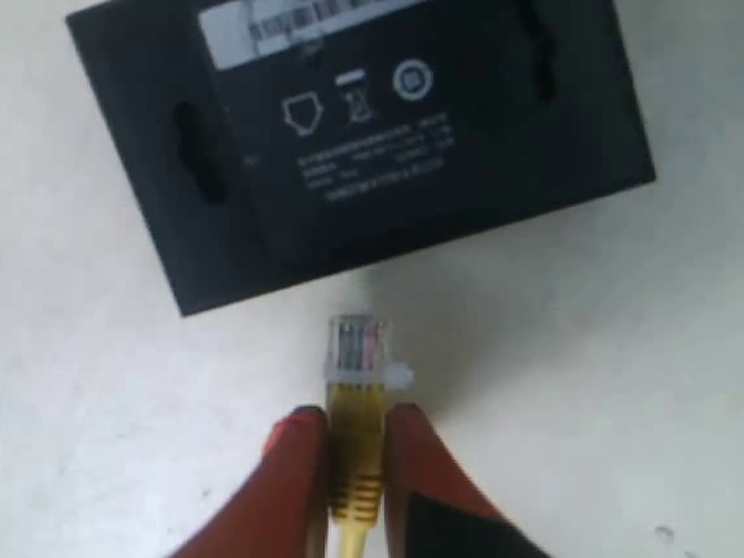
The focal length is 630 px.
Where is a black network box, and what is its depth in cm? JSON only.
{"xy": [353, 144], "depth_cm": 10.1}
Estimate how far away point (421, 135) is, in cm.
10.0
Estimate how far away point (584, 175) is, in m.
0.101
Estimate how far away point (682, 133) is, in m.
0.122
